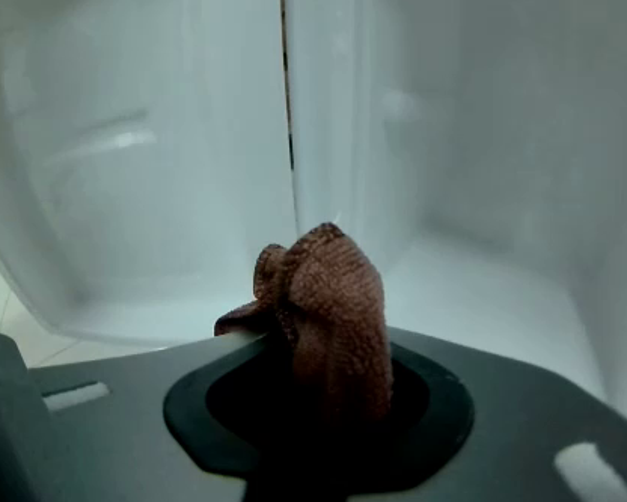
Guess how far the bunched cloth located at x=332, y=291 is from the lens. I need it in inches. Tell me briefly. Along the camera's viewing axis, the bunched cloth located at x=332, y=291 is 2.9 inches out.
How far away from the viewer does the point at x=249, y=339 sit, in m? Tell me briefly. The range from the camera to the point at x=249, y=339 is 0.088 metres.
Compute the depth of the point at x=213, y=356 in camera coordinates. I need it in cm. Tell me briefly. The distance between the lens and the point at x=213, y=356 is 7.3 centimetres.
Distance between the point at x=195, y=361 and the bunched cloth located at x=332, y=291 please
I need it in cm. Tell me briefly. Straight-line distance, the point at x=195, y=361 to the bunched cloth located at x=332, y=291: 5.1 centimetres.
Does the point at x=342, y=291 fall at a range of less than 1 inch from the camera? No
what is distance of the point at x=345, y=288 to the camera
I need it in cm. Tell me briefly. The z-distance from the camera to the point at x=345, y=288 is 7.3 centimetres.
